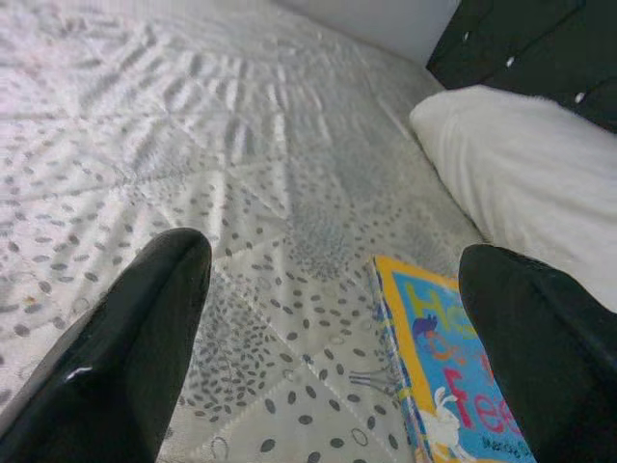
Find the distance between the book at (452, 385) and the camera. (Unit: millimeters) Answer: Approx. 284 mm.
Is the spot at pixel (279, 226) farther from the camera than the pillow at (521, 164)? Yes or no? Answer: No.
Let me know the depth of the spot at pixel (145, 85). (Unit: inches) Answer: Approx. 18.1 in.
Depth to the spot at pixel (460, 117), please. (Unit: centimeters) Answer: Approx. 64.8 cm.
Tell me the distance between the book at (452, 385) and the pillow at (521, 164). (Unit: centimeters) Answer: Approx. 33.4 cm.
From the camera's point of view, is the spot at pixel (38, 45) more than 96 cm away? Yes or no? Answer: No.
